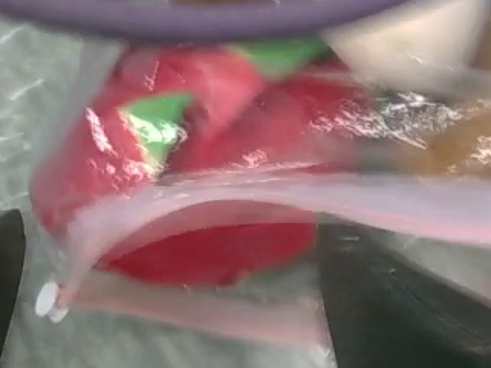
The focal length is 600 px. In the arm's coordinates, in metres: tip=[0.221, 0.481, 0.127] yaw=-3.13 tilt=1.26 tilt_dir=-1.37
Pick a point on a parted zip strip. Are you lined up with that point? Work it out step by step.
Parted zip strip: pixel (346, 202)
Spot straight below the gripper: (292, 266)
Gap right in the picture ≈ 0.035 m
Gap up in the picture ≈ 0.009 m
Picture right, in the arm's axes = (cos(yaw), sin(yaw)) = (cos(-3.13), sin(-3.13)) = (-1.000, -0.012)
Picture up, in the arm's axes = (-sin(yaw), cos(yaw)) = (0.012, -1.000)
Move = gap right × picture right + gap up × picture up = 0.035 × (-1.000, -0.012) + 0.009 × (0.012, -1.000) = (-0.035, -0.009) m
Goal = tip + move = (0.221, 0.481) + (-0.035, -0.009) = (0.186, 0.472) m
Distance to move = √((-0.035)² + (-0.009)²) = 0.036 m
Lined up (within 0.02 m)? 0.036 ≥ 0.02, so no
